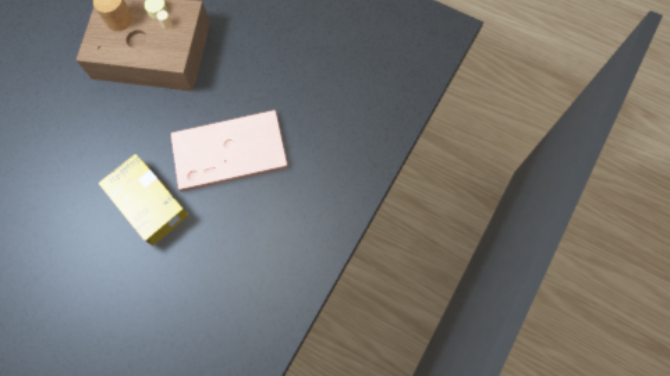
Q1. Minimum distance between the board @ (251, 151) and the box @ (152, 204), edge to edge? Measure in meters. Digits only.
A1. 0.016

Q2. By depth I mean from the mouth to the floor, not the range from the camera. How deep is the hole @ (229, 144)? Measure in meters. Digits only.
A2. 0.006

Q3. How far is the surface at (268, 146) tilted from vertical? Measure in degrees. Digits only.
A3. 90

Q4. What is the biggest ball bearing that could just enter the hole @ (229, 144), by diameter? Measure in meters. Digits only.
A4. 0.020

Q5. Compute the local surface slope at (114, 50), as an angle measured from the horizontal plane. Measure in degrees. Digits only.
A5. 0

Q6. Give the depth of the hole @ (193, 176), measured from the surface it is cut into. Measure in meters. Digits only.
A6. 0.008

